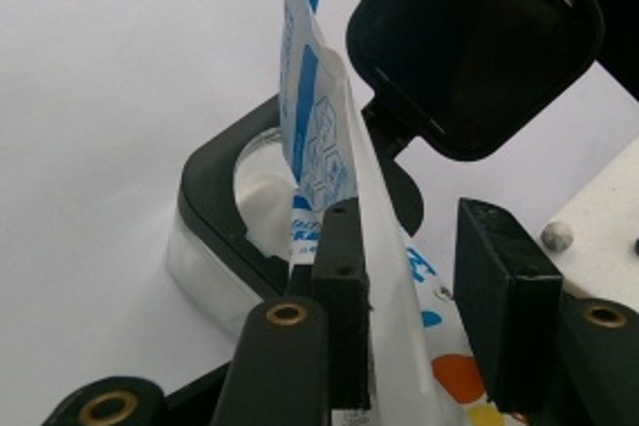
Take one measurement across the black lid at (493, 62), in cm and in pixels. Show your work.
Real size ~ 8.4 cm
Edge pixels: (353, 62), (590, 62)
Size in pixels = 590 - 353 = 237 px
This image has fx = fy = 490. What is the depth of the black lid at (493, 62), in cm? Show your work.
Distance = focal length * real size / size in pixels = 490 * 8.4 / 237 = 17.4 cm
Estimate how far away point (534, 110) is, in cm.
16.6
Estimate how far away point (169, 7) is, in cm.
27.6
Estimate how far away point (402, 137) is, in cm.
19.5
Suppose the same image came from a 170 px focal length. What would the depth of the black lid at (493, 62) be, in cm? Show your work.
Distance = focal length * real size / size in pixels = 170 * 8.4 / 237 = 6.0 cm
